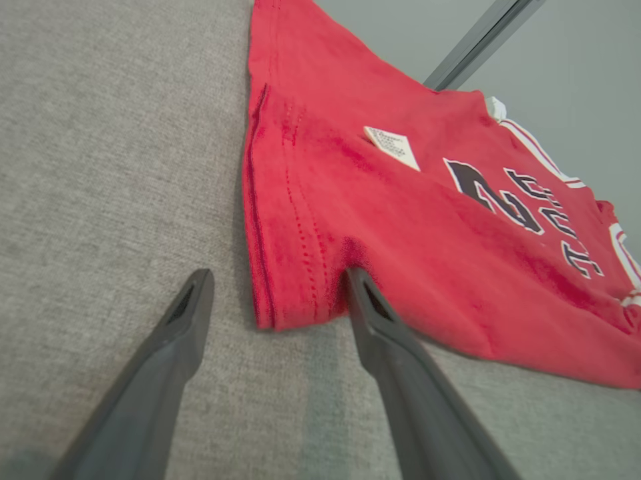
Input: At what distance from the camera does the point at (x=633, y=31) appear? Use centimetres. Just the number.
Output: 56.8
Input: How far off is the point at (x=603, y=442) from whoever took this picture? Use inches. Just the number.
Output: 6.7
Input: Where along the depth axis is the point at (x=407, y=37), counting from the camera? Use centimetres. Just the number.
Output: 58.3
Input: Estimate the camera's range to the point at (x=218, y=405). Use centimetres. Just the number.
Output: 8.6
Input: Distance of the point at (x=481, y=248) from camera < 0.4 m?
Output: yes
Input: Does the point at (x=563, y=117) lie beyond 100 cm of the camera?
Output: no
